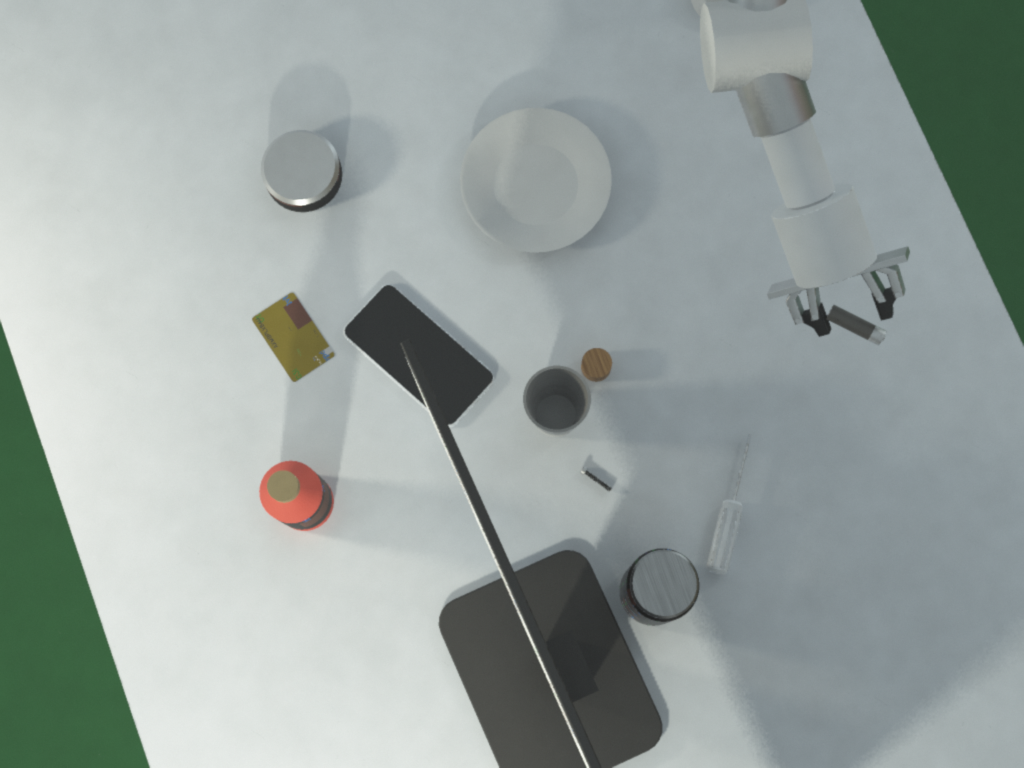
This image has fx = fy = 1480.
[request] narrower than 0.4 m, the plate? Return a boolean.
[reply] True
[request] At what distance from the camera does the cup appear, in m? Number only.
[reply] 1.57
